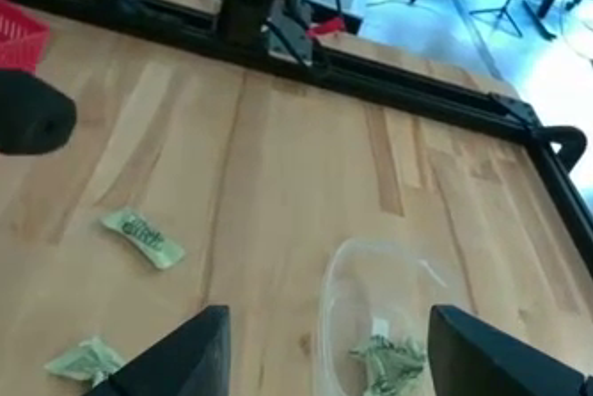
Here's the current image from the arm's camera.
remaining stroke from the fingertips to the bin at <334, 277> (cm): 30
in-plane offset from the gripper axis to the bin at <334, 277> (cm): 2 right and 12 down
